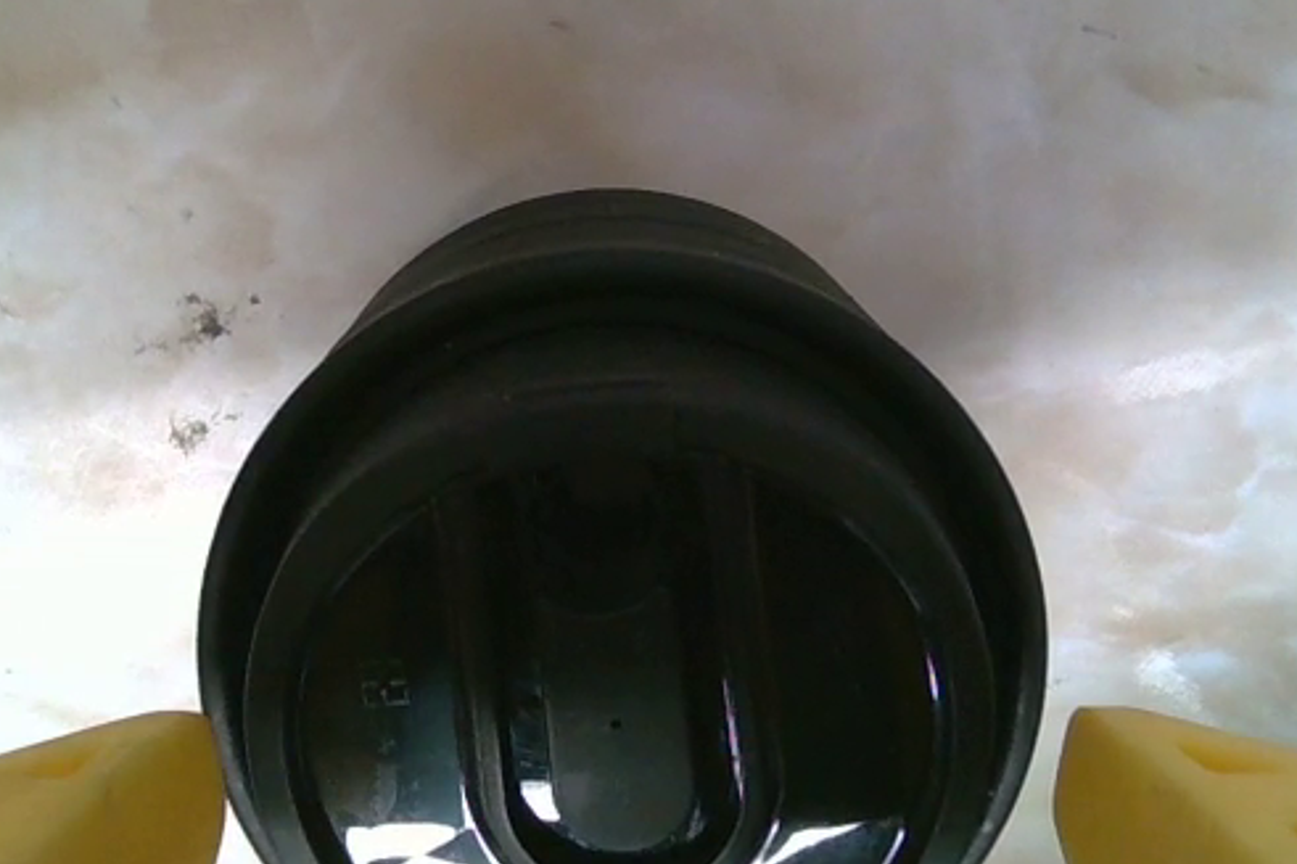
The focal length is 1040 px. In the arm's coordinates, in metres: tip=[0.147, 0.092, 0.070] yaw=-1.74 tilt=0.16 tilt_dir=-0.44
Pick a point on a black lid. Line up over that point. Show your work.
Black lid: at (622, 598)
Spot straight below the gripper: (637, 713)
Offset right in the image ≈ -0.001 m
Offset up in the image ≈ 0.012 m
Image right, in the arm's axes = (cos(yaw), sin(yaw)) = (cos(-1.74), sin(-1.74)) = (-0.168, -0.986)
Image up, in the arm's axes = (-sin(yaw), cos(yaw)) = (0.986, -0.168)
Move = offset right × image right + offset up × image up = -0.001 × (-0.168, -0.986) + 0.012 × (0.986, -0.168) = (0.012, -0.001) m
New position = tip + move = (0.147, 0.092) + (0.012, -0.001) = (0.159, 0.091) m
Length of the move = √(0.012² + (-0.001)²) = 0.012 m
Lined up before moving (within 0.02 m)? 0.012 < 0.02, so yes
